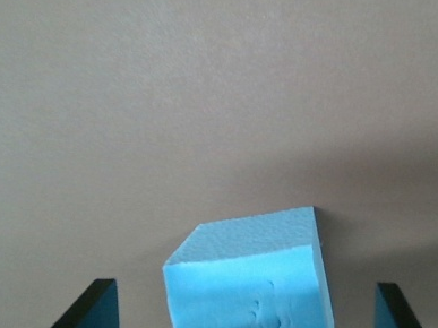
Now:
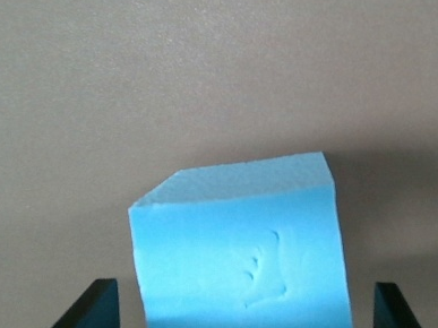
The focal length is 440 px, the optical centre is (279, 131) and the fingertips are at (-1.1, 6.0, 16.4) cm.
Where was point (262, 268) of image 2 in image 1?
[262, 309]
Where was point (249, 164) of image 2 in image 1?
[254, 219]
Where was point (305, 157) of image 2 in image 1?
[297, 213]
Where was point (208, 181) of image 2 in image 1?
[221, 238]
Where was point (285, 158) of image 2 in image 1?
[283, 213]
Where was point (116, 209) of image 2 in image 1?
[153, 249]
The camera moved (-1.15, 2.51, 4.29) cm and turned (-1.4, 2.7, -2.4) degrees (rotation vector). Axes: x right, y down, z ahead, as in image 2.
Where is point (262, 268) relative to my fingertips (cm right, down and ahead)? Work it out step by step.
Same point in image 1: (262, 309)
Lens distortion: small
With the camera's turn undone = (262, 309) rotated by (1.4, -2.7, 2.4) degrees = (234, 296)
Parallax in x = 234 − 262 = -28 px
Pixels from centre = 234 − 279 = -45 px
Depth = (focal length × move right − pixels from centre × move ahead) / parallax = (440 × (-1.15) − (-45) × 4.29) / (-28) = (-506 − (-193.05)) / (-28) = -312.95 / (-28) = 11.2 cm
Right of the camera = (x − centre x) × depth / focal length = (262 − 279) × 11.2 / 440 = -0.4 cm
Down from the camera = (y − centre y) × depth / focal length = (268 − 131) × 11.2 / 440 = 3.5 cm
From the fingertips = (right, down, depth) − fingertips = (-0.4, 3.5, 11.2) − (-1.1, 6.0, 16.4) = (0.7, -2.5, -5.2) cm
Would the fingertips close on that exact spot? no
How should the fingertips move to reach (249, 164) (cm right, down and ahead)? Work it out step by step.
Same point in image 1: (254, 219)
Lens distortion: small
With the camera's turn undone = (254, 219) rotated by (1.4, -2.7, 2.4) degrees = (230, 207)
Parallax in y = 207 − 164 = 43 px
Pixels from centre = 207 − 131 = 76 px
Depth = (focal length × move down − pixels from centre × move ahead) / parallax = (440 × 2.51 − 76 × 4.29) / 43 = (1104.4 − 326.04) / 43 = 778.36 / 43 = 18.1 cm
Right of the camera = (x − centre x) × depth / focal length = (249 − 279) × 18.1 / 440 = -1.2 cm
Down from the camera = (y − centre y) × depth / focal length = (164 − 131) × 18.1 / 440 = 1.4 cm
From the fingertips = (right, down, depth) − fingertips = (-1.2, 1.4, 18.1) − (-1.1, 6.0, 16.4) = (-0.1, -4.6, 1.7) cm
Would the fingertips close on that exact spot? no
